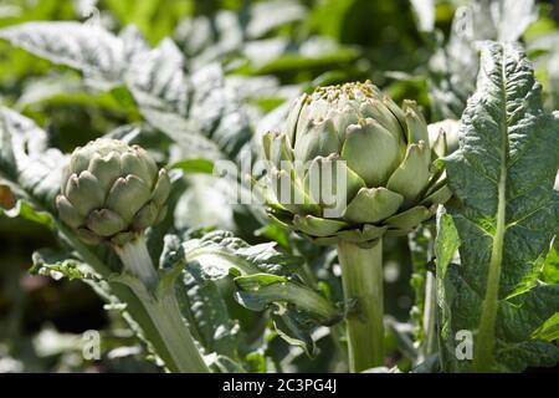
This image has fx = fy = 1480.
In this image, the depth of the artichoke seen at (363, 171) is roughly 82 cm.
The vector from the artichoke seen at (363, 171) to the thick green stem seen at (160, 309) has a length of 16 cm.
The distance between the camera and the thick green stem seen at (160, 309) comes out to 89 cm.
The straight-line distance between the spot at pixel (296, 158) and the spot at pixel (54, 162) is 26 cm.
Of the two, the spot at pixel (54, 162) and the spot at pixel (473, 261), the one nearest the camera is the spot at pixel (473, 261).
